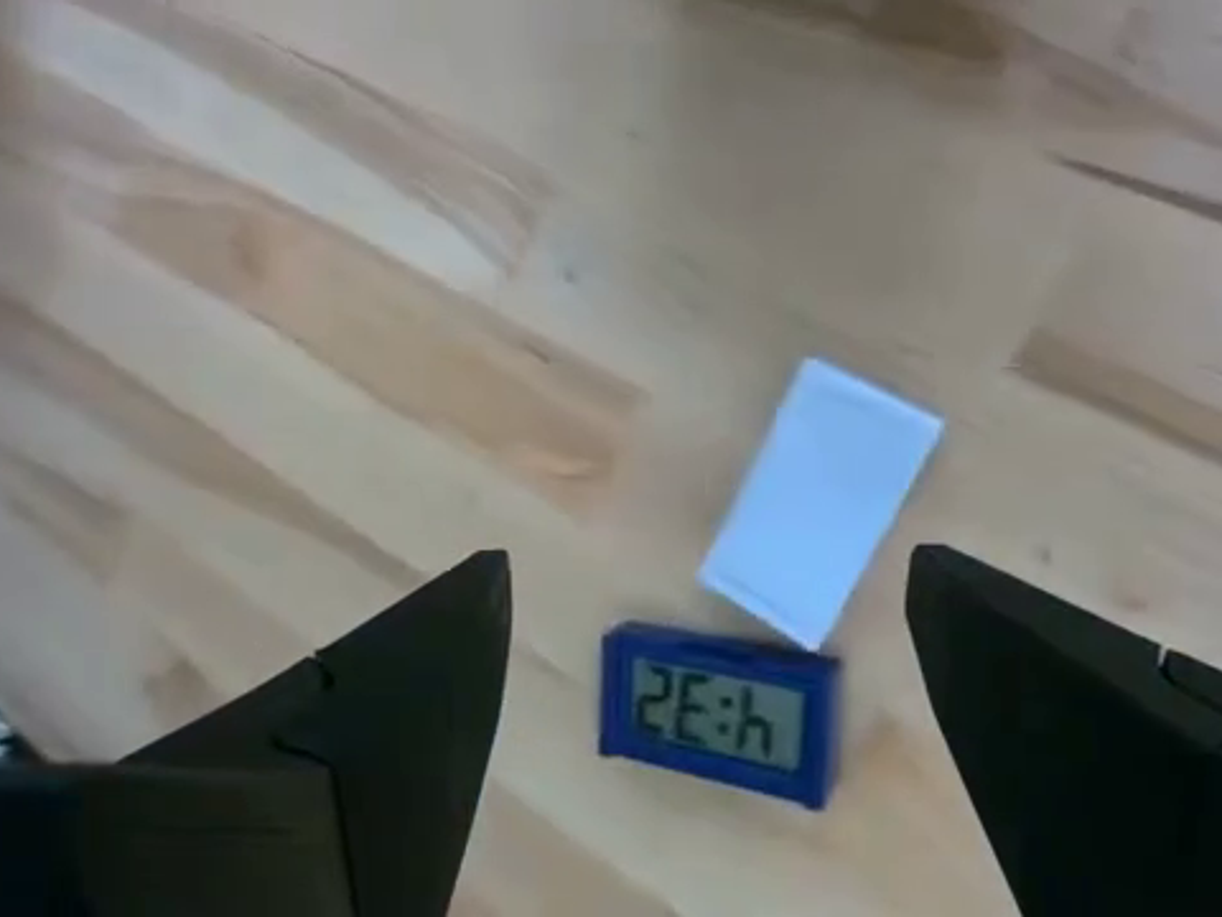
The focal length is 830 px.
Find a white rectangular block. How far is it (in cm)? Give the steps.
Pixel: (849, 444)
Edges: (756, 616), (877, 389)
Size in pixels = √((877 - 756)² + (616 - 389)²) = 257 px
Physical size ≈ 6.2 cm
Depth = focal length · physical size / size in pixels = 830 · 6.2 / 257 = 20.0 cm
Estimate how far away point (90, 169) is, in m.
0.307
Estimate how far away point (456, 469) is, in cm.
25.5
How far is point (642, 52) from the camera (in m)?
0.214
